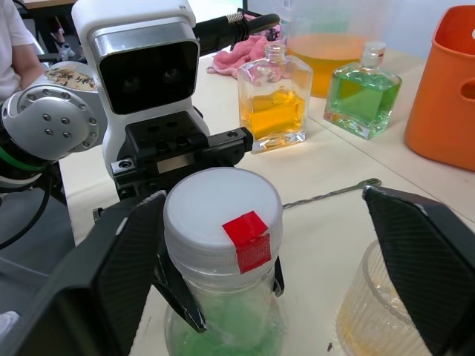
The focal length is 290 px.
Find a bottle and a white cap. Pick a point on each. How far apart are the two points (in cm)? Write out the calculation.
Bottle: pixel (364, 90), depth ≈ 42.0 cm
White cap: pixel (213, 196), depth ≈ 9.6 cm
Gap across the image ≈ 22.8 cm
Depth gap = 42.0 - 9.6 = 32.4 cm
Distance = √(gap across the image² + depth gap²) = √(22.8² + 32.4²) = 39.6 cm
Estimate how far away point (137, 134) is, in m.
0.143
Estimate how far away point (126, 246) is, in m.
0.069
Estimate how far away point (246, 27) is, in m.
0.170
